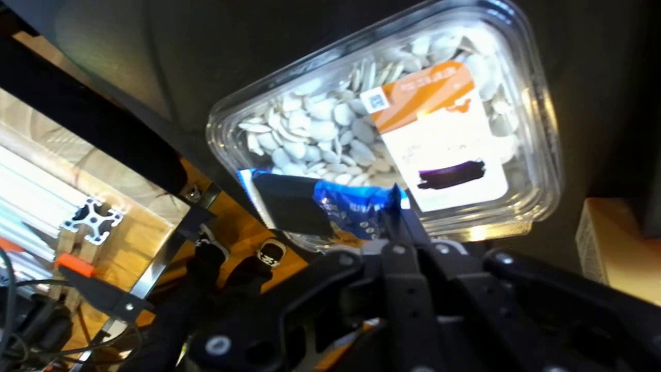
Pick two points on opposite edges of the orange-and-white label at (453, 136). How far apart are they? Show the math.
Real size ~ 5.0 cm
Opposite edges: (394, 159), (488, 123)
Size in pixels = sqrt((488 - 394)**2 + (159 - 123)**2) = 101 px
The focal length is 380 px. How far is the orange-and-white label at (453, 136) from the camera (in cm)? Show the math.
Distance from the camera = focal length * real size / size in pixels = 380 * 5.0 / 101 = 18.8 cm
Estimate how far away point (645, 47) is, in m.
0.21
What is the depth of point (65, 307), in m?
0.53
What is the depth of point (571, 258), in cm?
33.4
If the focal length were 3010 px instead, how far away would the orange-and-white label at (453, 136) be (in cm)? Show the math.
Distance from the camera = focal length * real size / size in pixels = 3010 * 5.0 / 101 = 149.0 cm
